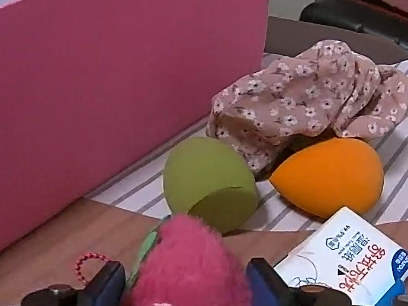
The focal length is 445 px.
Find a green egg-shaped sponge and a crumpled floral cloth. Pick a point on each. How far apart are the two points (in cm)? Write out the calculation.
Green egg-shaped sponge: pixel (208, 185), depth ≈ 18.2 cm
Crumpled floral cloth: pixel (309, 102), depth ≈ 18.8 cm
Offset across the image ≈ 5.8 cm
Depth offset = 18.8 - 18.2 = 0.6 cm
Straight-line distance = sqrt(offset across the image^2 + depth offset^2) = sqrt(5.8^2 + 0.6^2) = 5.8 cm
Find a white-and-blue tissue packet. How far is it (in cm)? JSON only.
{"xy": [350, 264], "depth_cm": 16.6}
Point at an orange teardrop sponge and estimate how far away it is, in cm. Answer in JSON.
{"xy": [330, 176], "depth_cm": 19.2}
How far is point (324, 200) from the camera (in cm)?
19.5
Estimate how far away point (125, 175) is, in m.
0.232
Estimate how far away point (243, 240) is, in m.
0.202
